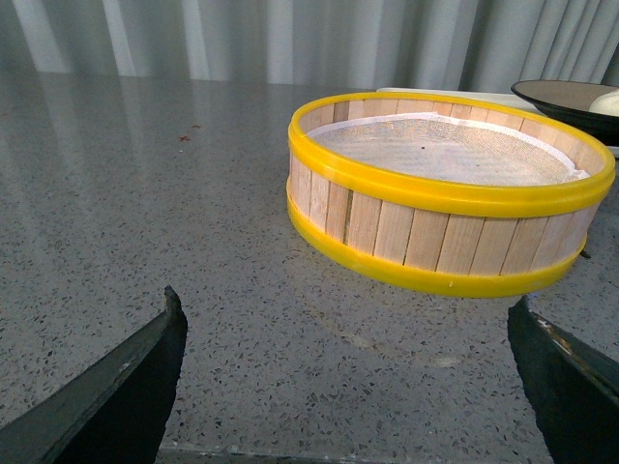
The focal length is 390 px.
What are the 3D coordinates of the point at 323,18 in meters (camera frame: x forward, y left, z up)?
(0.690, -0.026, 0.394)

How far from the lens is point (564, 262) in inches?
8.95

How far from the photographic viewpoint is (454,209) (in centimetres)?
19.1

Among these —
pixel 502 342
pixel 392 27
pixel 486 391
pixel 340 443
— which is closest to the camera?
pixel 340 443

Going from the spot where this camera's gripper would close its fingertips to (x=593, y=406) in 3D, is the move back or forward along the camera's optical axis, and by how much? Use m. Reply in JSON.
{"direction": "back", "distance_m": 0.028}

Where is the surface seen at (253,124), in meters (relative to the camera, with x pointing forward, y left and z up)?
(0.500, 0.072, 0.147)

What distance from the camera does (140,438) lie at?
78mm

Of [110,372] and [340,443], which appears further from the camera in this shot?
[340,443]

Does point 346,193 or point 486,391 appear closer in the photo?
point 486,391

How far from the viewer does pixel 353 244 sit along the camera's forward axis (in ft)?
0.749

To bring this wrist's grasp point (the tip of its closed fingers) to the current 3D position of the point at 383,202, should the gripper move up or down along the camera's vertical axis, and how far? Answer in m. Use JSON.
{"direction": "up", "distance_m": 0.040}

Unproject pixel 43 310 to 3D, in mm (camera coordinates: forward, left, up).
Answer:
(196, 136, -37)

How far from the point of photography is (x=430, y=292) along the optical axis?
0.719 ft

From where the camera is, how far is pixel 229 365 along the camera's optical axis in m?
0.172

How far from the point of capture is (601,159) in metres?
0.246

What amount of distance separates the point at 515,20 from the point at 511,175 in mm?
502

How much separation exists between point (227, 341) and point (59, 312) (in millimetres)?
90

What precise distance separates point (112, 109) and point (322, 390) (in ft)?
1.722

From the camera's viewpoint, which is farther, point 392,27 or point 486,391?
point 392,27

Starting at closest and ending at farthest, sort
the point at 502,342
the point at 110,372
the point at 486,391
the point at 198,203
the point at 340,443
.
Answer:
1. the point at 110,372
2. the point at 340,443
3. the point at 486,391
4. the point at 502,342
5. the point at 198,203

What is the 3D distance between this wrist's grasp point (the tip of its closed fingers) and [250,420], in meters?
0.077

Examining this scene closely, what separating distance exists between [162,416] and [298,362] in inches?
3.72

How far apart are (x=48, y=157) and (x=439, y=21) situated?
2.084 ft

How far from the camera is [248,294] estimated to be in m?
0.214

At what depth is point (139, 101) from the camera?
1.940ft

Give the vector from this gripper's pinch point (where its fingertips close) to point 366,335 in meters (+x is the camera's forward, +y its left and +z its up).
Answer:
(0.090, -0.019, -0.027)

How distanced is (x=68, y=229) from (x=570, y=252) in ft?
1.061
